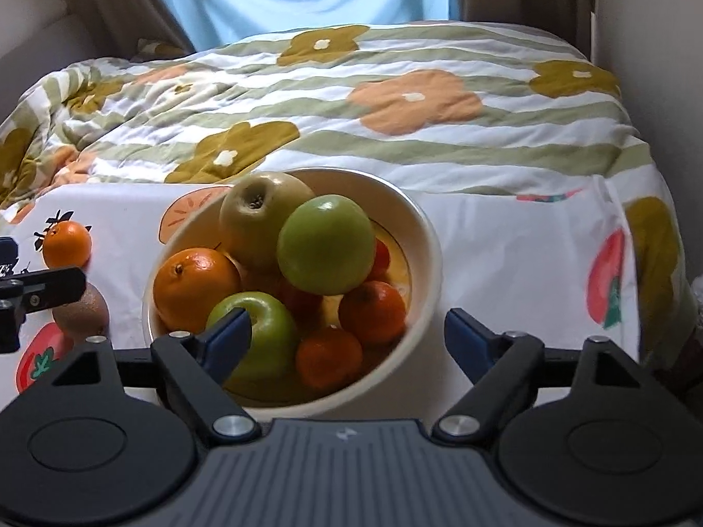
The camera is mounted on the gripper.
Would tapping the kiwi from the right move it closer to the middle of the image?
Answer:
no
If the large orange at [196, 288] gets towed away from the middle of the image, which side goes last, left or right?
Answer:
right
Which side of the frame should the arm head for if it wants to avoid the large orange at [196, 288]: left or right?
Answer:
right
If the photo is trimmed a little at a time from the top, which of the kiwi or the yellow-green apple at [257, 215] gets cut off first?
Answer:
the yellow-green apple
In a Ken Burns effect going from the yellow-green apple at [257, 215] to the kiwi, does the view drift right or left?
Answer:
left
